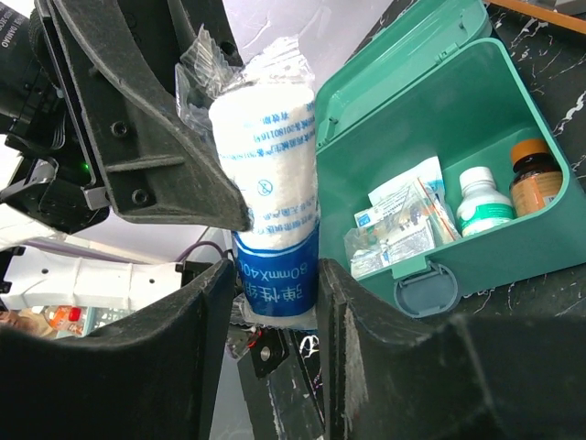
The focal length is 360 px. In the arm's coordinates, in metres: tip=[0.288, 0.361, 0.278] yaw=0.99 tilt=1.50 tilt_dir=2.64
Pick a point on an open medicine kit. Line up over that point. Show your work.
Open medicine kit: at (403, 102)
Spot straight below the gripper: (274, 264)
Gap right in the image ≈ 0.018 m
Gap up in the image ≈ 0.200 m
Image right, in the arm's axes = (cos(yaw), sin(yaw)) = (cos(0.99), sin(0.99)) = (0.549, 0.836)
Image up, in the arm's axes = (-sin(yaw), cos(yaw)) = (-0.836, 0.549)
Move = gap right · image right + gap up · image up = 0.018 · (0.549, 0.836) + 0.200 · (-0.836, 0.549) = (-0.157, 0.125) m
Goal = tip + move = (0.288, 0.361) + (-0.157, 0.125) = (0.131, 0.486) m
Length of the move = √((-0.157)² + 0.125²) = 0.201 m
Already lined up (within 0.02 m)? 0.201 ≥ 0.02, so no
